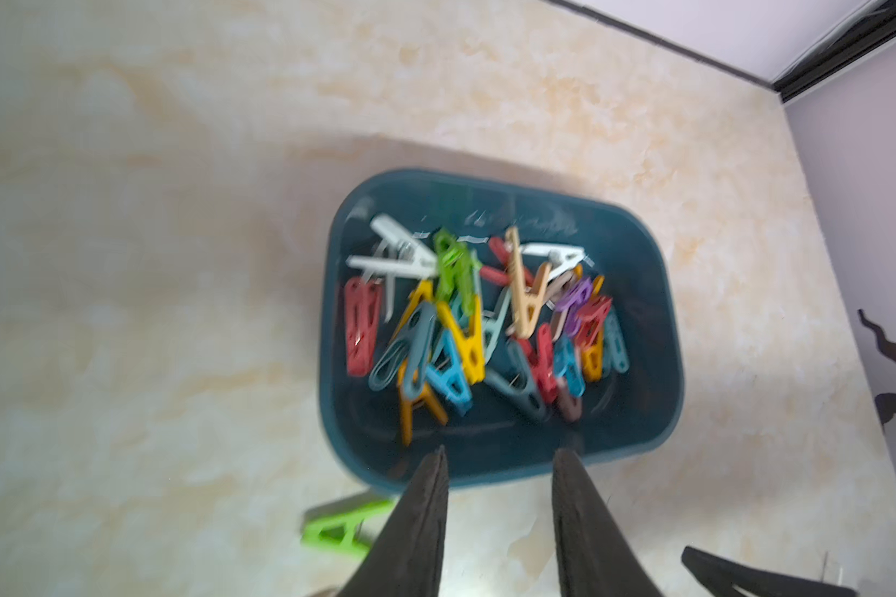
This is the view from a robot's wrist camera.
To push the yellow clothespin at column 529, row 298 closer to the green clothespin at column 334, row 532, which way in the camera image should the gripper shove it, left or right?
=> Left.
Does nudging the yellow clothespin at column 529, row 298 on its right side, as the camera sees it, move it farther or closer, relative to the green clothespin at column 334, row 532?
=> Closer.
